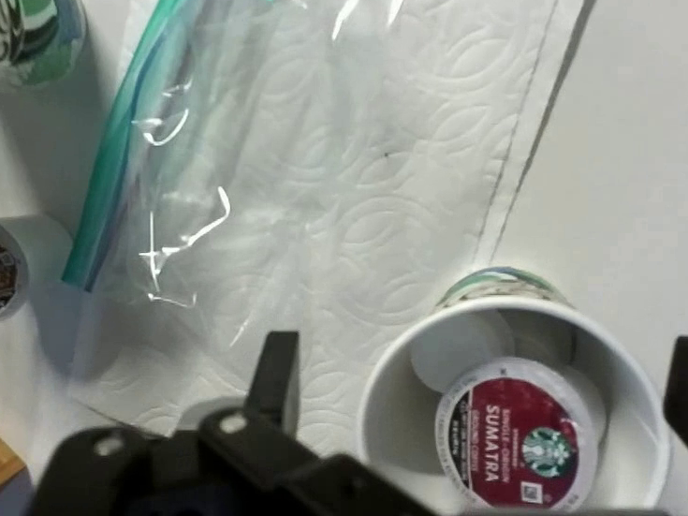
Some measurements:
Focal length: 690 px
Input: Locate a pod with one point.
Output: [518, 439]
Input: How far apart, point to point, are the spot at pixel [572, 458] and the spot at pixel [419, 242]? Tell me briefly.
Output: From the spot at pixel [572, 458] to the spot at pixel [419, 242] it is 5.2in.
